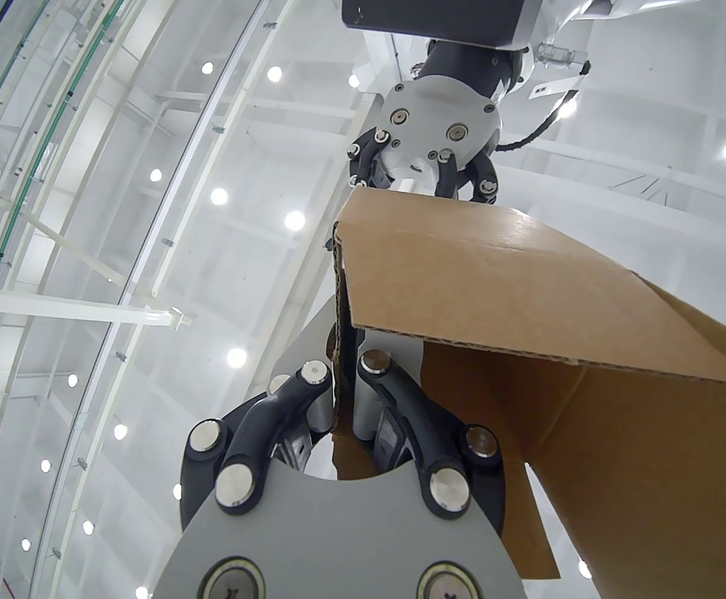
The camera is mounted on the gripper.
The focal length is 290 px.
nearer the camera? the surface at (323, 33) or the surface at (580, 105)
(a) the surface at (580, 105)
(b) the surface at (323, 33)
a
The surface at (394, 139) vs the surface at (165, 451), which is nearer the lens?
(a) the surface at (165, 451)
(b) the surface at (394, 139)
b
How far into the scene is the surface at (447, 316), counting from the camera?
(a) 6 centimetres
(b) 9 centimetres
(c) 14 centimetres
a
Is the surface at (367, 593) or the surface at (266, 205) the nearer one?
(a) the surface at (266, 205)
(b) the surface at (367, 593)
b
